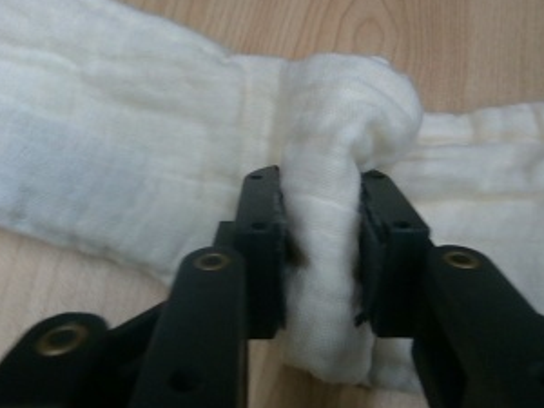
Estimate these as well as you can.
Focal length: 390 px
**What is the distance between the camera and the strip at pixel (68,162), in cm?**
10.5

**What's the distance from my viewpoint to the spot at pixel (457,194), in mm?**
103

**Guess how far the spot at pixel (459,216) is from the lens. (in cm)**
10.2

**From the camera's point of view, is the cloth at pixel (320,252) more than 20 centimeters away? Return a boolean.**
False

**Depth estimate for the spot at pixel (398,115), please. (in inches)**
4.0

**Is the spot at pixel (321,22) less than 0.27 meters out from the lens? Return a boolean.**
True

